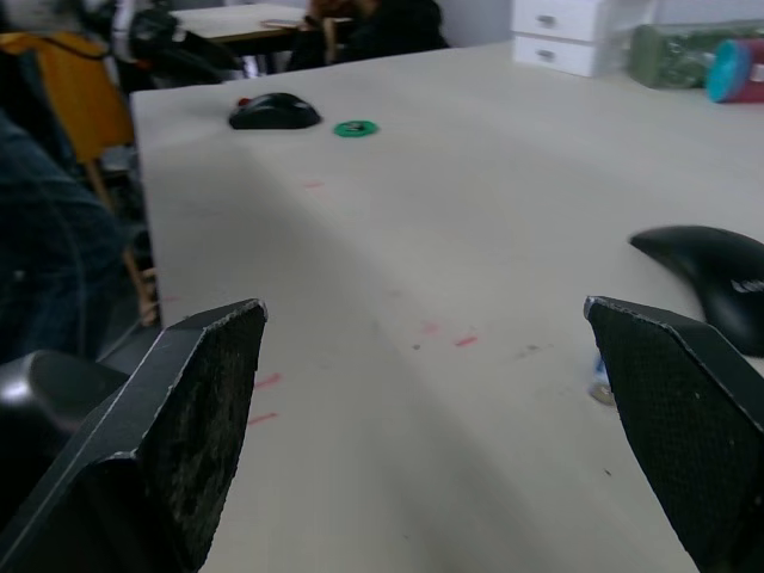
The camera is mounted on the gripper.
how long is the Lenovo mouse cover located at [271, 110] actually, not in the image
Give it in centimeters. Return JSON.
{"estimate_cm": 9.2}
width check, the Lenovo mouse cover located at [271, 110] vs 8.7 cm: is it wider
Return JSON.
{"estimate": false}
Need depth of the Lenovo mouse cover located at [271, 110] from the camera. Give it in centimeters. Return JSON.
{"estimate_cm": 51.4}
